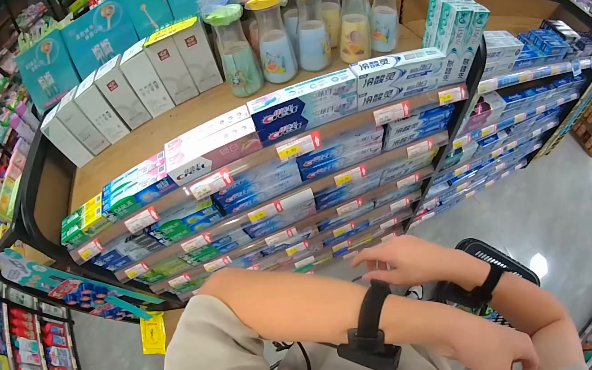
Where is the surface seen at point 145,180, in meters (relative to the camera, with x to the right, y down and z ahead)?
(-0.327, -0.014, 0.533)

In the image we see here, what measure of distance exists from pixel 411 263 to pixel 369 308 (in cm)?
16.0

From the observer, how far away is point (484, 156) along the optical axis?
1.101 meters

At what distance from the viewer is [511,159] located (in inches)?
51.83

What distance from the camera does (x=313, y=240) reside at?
3.737 ft

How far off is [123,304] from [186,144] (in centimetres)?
90.1

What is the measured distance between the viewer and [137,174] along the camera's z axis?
549 mm

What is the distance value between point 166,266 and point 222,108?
1.729ft

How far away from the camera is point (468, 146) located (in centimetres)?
101.6

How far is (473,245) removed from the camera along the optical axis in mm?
1021

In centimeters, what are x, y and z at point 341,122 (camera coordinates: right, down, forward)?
(9.8, -13.9, 59.9)

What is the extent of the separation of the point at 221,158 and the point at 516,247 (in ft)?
6.208

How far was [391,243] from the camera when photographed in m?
0.393

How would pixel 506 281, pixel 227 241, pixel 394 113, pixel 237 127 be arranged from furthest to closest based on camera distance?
pixel 227 241 > pixel 394 113 > pixel 237 127 > pixel 506 281

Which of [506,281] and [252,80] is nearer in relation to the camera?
[506,281]

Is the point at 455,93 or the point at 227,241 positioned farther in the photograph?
the point at 227,241

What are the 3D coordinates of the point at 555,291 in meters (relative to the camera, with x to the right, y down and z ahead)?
(1.829, 0.760, 1.208)

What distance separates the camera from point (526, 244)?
1403 mm

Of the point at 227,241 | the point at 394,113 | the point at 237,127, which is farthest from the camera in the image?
the point at 227,241

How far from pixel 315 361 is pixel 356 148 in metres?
0.507

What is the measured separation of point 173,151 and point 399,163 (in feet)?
2.189

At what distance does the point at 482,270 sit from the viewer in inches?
12.53
